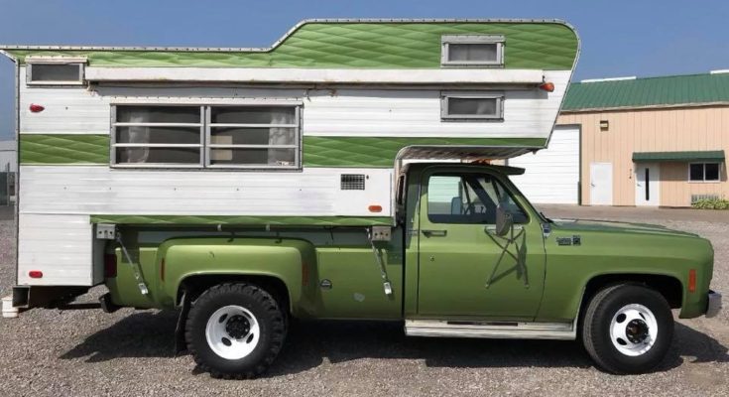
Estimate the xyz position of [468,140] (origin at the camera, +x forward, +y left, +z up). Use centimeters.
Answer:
(520, -89, 50)

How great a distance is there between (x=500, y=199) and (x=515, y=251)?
49cm

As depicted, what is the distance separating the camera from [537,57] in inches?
203

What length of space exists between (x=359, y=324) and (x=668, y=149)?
23.7m

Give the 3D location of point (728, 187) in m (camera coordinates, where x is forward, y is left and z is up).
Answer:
(25.55, -15.32, 0.48)

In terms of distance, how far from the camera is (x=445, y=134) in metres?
5.20

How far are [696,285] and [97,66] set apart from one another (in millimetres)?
5438

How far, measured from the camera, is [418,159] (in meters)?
6.35

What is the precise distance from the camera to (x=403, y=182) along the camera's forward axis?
562 centimetres

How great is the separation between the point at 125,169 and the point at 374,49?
92.4 inches

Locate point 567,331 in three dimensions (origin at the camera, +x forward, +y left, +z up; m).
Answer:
(5.28, -1.77, -1.16)

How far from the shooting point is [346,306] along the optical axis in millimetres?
5332

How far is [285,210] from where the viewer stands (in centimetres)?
516

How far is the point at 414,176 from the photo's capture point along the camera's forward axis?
214 inches

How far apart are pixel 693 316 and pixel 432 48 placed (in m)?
3.24

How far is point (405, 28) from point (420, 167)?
1.21 metres

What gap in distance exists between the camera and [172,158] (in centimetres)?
520

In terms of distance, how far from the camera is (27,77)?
5.12 m
